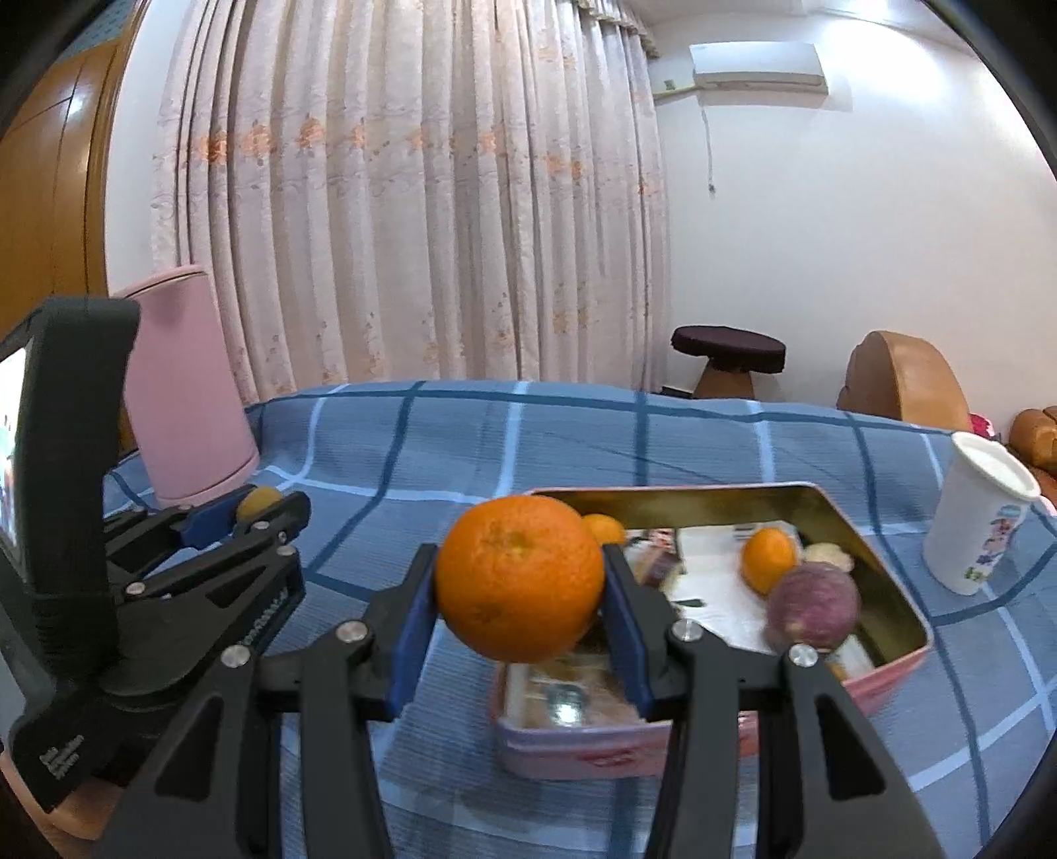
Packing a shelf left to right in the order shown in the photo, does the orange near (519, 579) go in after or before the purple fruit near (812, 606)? Before
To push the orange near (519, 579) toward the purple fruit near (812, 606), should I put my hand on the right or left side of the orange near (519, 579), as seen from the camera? Left
